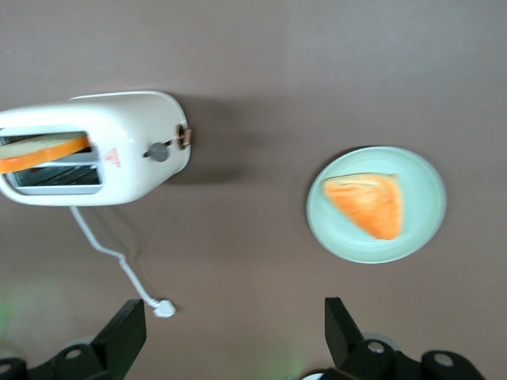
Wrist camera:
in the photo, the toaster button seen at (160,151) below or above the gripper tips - Above.
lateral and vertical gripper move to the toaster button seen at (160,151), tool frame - 10.6 cm left / 7.2 cm up.
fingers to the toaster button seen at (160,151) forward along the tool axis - 21.9 cm.
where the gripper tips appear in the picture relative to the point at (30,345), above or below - Above.
